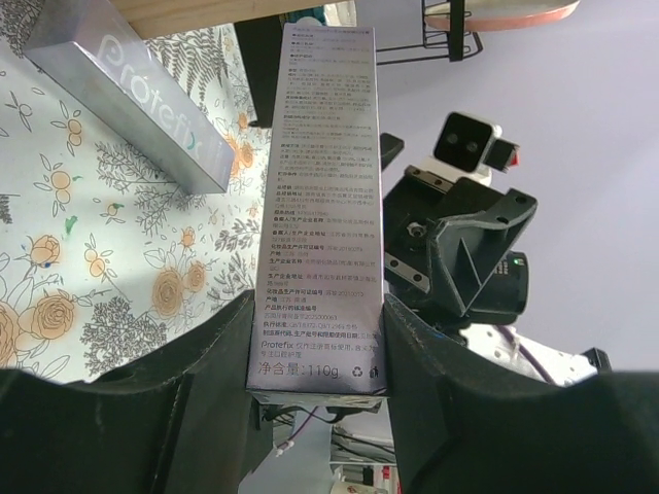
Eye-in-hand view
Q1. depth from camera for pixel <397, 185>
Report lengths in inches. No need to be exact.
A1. approx. 13 inches

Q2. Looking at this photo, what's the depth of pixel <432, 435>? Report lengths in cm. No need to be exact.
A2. approx. 7 centimeters

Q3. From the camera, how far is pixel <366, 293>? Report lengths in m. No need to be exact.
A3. approx. 0.13 meters

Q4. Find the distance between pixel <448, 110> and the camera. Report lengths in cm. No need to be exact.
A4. approx. 75 centimeters

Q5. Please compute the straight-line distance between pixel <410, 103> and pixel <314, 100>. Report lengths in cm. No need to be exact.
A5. approx. 67 centimeters

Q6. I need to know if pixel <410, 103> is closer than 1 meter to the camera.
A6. yes

